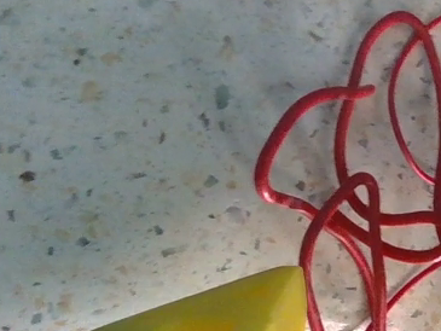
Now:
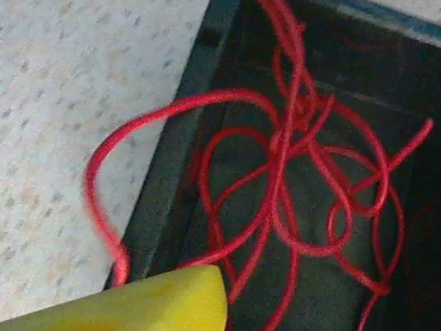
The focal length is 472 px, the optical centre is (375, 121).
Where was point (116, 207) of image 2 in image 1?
out of view
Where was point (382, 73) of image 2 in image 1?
out of view
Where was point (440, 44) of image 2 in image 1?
out of view
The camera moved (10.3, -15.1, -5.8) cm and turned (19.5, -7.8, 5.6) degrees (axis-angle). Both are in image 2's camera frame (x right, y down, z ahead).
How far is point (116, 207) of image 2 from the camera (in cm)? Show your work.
In image 1: out of view, so can't triangulate
Depth by eye: about 20.3 cm
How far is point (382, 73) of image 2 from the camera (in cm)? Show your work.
In image 1: out of view, so can't triangulate
Depth by eye: about 21.2 cm
